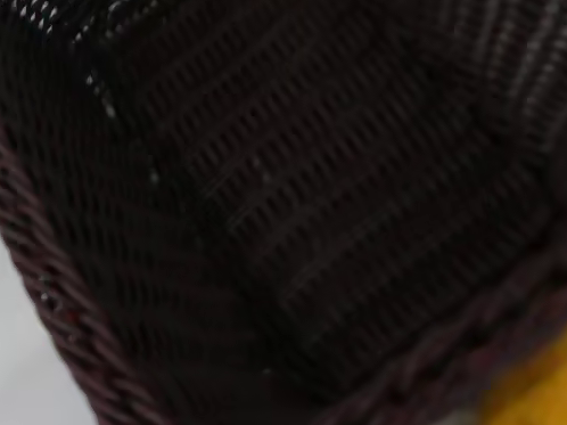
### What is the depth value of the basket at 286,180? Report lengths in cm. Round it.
33 centimetres

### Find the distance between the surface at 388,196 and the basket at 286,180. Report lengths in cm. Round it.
5 centimetres

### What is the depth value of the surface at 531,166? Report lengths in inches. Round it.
12 inches

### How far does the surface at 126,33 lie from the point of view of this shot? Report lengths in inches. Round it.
16 inches

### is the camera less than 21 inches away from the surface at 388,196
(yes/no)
Yes

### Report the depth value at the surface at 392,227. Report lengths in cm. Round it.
31 centimetres

